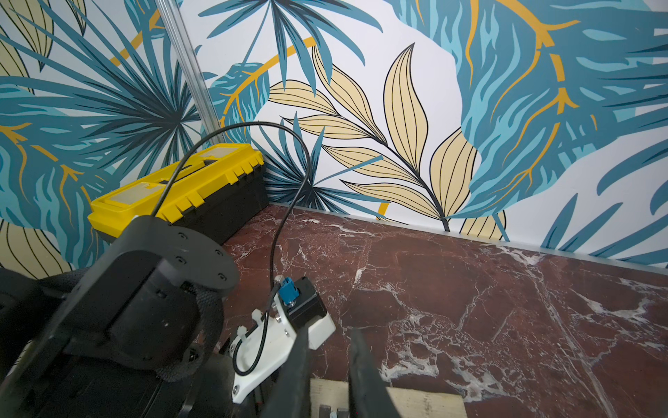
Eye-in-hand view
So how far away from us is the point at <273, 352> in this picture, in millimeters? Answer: 196 millimeters
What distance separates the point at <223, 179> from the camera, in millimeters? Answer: 548 millimeters
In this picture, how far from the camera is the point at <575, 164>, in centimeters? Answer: 38.3 centimeters
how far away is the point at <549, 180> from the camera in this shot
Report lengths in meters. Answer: 0.408 meters
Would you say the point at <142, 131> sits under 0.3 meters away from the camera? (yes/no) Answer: No
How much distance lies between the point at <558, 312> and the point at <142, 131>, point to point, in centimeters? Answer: 88.5 centimeters
